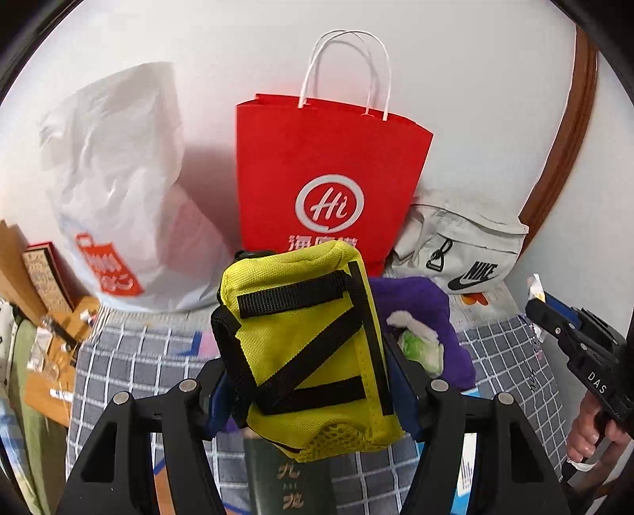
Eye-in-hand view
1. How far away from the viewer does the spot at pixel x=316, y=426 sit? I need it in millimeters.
Approximately 86 mm.
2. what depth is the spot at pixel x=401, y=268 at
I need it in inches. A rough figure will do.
It's about 17 in away.
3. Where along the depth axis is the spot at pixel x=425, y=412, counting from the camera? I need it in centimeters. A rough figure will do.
Its depth is about 7 cm.
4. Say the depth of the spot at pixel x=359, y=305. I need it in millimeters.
Approximately 111 mm.
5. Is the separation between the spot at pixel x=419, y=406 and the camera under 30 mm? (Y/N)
N.
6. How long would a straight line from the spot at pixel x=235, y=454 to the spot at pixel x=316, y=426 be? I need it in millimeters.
It's about 214 mm.
